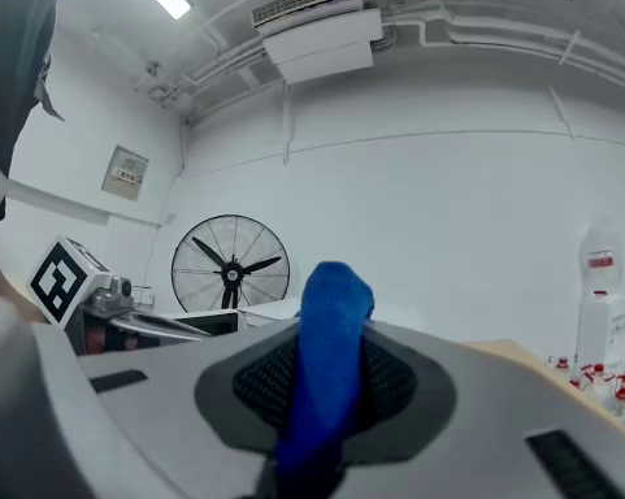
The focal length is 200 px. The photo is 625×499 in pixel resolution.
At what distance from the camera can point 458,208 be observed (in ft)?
3.529

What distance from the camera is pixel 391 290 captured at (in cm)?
121.7

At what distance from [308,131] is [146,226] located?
90.74 inches

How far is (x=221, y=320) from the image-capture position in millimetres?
438

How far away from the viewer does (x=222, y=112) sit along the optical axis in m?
2.231

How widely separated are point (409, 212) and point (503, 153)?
87.3 cm

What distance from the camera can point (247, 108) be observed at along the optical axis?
2.061m

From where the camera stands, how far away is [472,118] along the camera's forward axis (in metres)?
1.042

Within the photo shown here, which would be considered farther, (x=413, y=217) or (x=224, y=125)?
(x=224, y=125)

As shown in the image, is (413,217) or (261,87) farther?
(261,87)

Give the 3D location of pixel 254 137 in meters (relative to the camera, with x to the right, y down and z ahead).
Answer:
(-0.665, -1.212, 1.913)

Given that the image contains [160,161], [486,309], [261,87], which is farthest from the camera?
[160,161]

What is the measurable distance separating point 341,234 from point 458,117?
133.8 centimetres

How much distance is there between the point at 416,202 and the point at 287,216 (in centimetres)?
99.6

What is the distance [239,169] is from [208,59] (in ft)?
4.496

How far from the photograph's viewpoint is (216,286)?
1.276m

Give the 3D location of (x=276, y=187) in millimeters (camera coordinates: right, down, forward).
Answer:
(-331, -544, 1689)

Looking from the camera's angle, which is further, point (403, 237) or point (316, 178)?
point (316, 178)

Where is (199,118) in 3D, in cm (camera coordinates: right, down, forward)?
(-172.5, -186.3, 233.6)

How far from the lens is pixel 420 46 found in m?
1.174

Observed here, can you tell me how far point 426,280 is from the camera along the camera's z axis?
3.702ft

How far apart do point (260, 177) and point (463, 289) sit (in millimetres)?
1873

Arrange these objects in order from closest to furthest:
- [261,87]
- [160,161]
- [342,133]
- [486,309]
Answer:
1. [486,309]
2. [342,133]
3. [261,87]
4. [160,161]
